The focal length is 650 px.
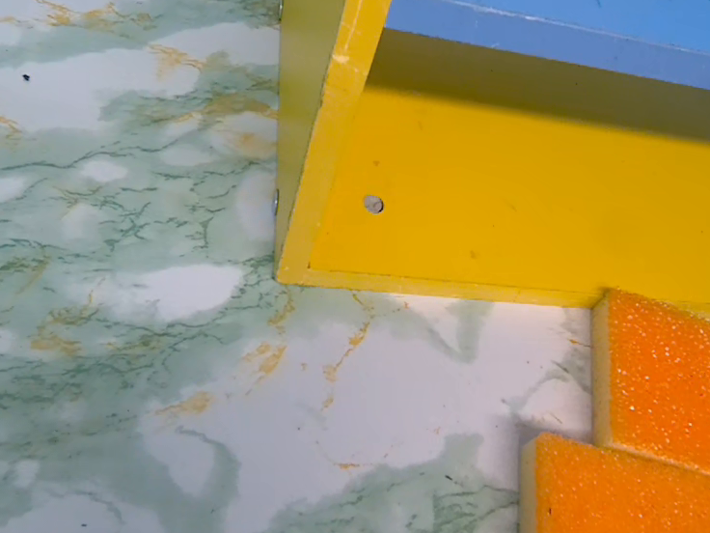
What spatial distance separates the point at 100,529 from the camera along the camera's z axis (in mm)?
220

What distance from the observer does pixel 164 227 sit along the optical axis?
0.283 meters

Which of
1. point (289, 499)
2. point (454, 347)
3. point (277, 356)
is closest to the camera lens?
point (289, 499)

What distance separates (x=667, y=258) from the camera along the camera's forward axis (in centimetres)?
33.6

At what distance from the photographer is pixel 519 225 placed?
1.056 feet

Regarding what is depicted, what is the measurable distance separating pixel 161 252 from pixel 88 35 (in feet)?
0.420

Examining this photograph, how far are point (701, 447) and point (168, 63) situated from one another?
301mm

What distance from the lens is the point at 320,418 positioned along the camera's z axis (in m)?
0.257

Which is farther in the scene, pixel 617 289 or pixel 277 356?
pixel 617 289

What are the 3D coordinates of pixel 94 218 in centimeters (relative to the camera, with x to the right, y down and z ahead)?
(-11.1, -2.0, 27.8)

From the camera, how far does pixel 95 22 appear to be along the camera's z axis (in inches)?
13.18

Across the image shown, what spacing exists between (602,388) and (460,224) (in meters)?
0.094

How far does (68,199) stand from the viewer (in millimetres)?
279

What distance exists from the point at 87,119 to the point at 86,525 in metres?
0.171

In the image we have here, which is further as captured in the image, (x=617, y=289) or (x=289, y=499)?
(x=617, y=289)

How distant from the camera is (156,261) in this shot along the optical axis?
0.275 metres

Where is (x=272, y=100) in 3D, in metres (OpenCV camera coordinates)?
(-0.042, -0.082, 0.337)

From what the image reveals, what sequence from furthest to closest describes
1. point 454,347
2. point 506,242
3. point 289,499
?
point 506,242
point 454,347
point 289,499

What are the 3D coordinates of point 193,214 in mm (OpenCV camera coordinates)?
(-71, -22, 291)

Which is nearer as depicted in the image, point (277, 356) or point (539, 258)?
point (277, 356)

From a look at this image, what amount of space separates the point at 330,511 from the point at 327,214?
11.9 centimetres

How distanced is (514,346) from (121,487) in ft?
0.568

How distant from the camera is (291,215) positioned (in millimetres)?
246
